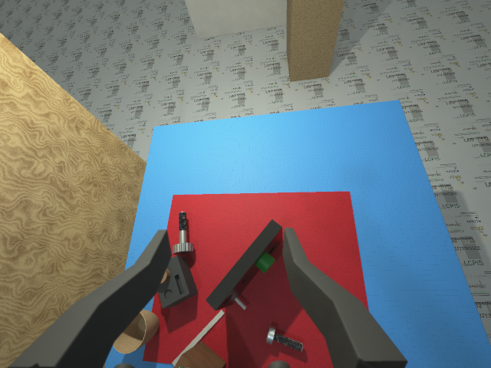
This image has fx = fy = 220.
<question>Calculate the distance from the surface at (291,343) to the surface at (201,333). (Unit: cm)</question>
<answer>19 centimeters</answer>
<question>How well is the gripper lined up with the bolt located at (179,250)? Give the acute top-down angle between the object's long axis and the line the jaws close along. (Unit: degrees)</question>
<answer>83°</answer>
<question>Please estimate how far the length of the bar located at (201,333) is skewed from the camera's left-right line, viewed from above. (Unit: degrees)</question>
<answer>44°</answer>
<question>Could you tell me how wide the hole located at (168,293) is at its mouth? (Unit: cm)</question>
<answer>2 centimeters</answer>
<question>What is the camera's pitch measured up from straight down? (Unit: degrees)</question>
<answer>26°</answer>
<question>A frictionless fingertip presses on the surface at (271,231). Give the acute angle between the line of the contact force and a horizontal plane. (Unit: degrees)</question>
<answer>89°</answer>
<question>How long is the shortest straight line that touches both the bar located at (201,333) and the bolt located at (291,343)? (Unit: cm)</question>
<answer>10 centimeters</answer>
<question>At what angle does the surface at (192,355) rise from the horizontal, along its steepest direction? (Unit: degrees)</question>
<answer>90°</answer>
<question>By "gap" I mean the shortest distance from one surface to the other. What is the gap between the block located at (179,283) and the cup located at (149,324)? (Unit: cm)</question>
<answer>3 centimeters</answer>
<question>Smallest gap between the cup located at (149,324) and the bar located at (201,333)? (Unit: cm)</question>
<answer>6 centimeters</answer>
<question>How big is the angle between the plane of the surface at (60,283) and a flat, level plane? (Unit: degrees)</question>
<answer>90°</answer>
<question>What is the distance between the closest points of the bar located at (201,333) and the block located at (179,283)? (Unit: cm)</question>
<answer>6 centimeters</answer>
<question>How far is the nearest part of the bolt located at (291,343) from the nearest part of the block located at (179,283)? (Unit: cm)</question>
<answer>17 centimeters</answer>
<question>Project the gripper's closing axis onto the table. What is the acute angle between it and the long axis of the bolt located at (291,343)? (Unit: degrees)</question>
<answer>19°</answer>
